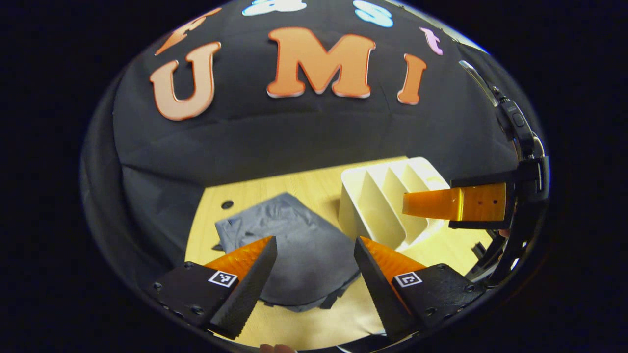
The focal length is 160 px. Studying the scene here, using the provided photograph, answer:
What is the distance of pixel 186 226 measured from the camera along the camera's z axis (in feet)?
1.599

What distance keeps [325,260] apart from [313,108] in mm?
526

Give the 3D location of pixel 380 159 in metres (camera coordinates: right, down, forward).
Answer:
(0.365, -0.119, 0.782)

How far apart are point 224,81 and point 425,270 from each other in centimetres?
60.6

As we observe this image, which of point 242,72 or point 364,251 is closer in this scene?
point 364,251

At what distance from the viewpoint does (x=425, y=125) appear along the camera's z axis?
2.165 feet

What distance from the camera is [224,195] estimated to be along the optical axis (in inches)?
24.58

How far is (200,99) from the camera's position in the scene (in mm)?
346

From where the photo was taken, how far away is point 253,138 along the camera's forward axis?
0.525 metres

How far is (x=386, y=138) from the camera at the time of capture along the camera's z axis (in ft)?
2.240

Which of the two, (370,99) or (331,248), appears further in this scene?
(370,99)

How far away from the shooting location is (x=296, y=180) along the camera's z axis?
69.0 cm

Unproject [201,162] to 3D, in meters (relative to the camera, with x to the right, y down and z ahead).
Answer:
(-0.454, -0.077, 0.518)

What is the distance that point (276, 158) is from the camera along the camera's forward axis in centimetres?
61.6

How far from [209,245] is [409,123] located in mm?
1048

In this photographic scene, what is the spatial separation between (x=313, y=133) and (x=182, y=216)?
29.31 inches

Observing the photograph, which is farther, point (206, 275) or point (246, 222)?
point (246, 222)

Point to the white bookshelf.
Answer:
(382,206)
